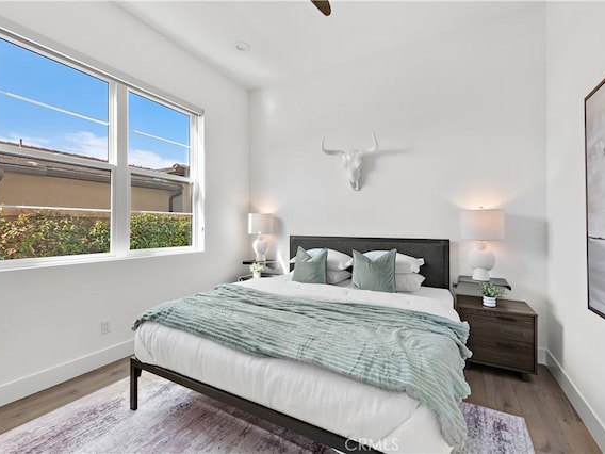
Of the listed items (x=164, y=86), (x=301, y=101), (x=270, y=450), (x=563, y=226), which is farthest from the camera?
(x=301, y=101)

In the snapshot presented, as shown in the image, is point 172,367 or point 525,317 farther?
point 525,317

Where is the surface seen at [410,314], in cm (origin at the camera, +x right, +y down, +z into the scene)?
(71, 57, 184)

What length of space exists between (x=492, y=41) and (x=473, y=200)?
1.60 metres

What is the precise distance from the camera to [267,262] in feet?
13.4

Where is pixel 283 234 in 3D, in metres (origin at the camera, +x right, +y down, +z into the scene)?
(-0.25, 0.11, 4.03)

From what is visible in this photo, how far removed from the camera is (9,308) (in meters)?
2.12

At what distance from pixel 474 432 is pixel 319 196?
2.75 meters

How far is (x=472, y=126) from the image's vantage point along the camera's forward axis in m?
2.87

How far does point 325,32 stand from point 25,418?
4033mm

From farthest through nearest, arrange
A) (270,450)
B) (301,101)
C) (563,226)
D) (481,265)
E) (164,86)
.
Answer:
(301,101) > (164,86) > (481,265) > (563,226) > (270,450)

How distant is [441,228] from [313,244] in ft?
4.98

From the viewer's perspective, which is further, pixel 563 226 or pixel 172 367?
pixel 563 226

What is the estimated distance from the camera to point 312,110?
383 cm

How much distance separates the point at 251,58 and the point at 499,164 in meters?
3.01

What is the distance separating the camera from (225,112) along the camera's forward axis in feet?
13.0

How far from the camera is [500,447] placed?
157 centimetres

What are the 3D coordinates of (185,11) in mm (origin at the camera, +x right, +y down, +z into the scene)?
(-1104, -2052, 2763)

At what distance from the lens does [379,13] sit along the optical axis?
2725 mm

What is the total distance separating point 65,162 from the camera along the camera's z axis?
8.17 feet

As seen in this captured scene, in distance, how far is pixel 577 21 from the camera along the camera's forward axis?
1.92 m

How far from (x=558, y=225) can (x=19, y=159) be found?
4.29 metres

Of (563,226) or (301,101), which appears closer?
(563,226)
